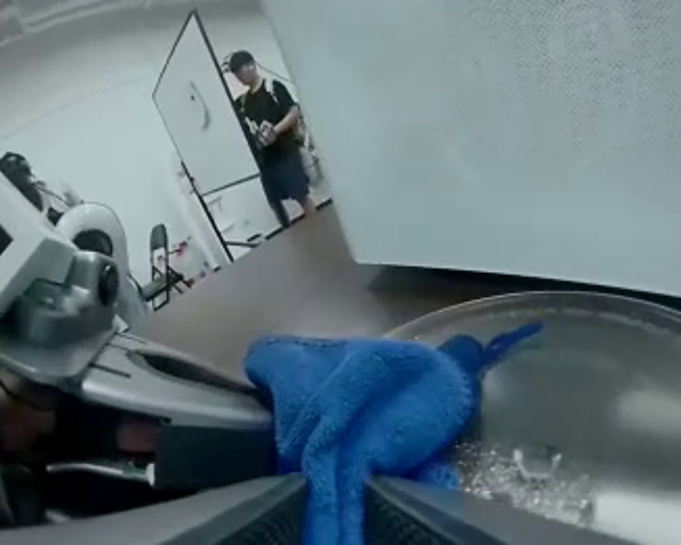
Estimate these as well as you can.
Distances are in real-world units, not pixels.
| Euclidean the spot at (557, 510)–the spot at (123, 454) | 155 millimeters |
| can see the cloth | Yes |
